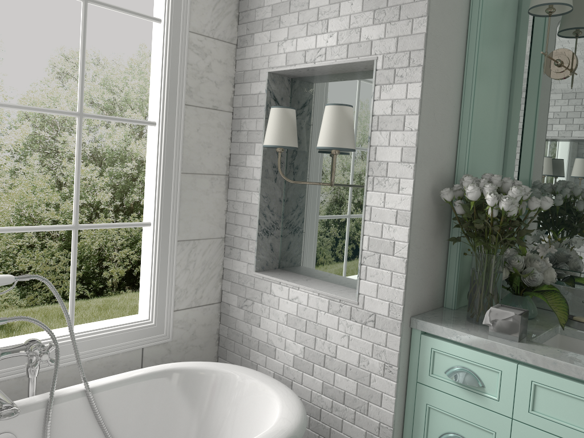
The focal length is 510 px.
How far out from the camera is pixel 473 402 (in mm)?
2001

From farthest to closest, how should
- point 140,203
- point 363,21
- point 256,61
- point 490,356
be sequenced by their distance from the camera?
point 140,203, point 256,61, point 363,21, point 490,356

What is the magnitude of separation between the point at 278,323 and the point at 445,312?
0.86 meters

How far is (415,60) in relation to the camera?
2.10 metres

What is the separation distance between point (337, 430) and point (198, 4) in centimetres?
226

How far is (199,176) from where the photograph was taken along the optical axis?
9.16 feet

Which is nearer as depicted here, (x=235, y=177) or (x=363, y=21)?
(x=363, y=21)

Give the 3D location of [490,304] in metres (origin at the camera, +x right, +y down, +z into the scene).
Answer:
(0.83, 0.45, 2.12)

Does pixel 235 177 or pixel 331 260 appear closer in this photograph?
pixel 331 260

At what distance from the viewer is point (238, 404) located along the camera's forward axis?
2.35m

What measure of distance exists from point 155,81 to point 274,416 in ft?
5.62

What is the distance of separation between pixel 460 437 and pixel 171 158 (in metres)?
1.86

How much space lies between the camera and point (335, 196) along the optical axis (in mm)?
2623

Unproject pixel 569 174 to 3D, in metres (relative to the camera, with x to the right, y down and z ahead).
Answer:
(1.33, -0.11, 2.42)

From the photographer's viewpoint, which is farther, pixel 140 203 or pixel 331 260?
pixel 140 203

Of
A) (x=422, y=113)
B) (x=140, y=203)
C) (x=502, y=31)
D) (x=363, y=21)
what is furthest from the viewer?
(x=140, y=203)

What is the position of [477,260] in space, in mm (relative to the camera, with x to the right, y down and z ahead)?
(786, 266, 2146)

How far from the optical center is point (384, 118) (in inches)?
86.8

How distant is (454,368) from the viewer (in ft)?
6.75

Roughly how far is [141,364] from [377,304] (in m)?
1.30

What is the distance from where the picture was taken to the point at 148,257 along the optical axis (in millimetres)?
2649

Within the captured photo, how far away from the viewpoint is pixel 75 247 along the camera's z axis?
236 cm

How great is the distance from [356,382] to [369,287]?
447 millimetres
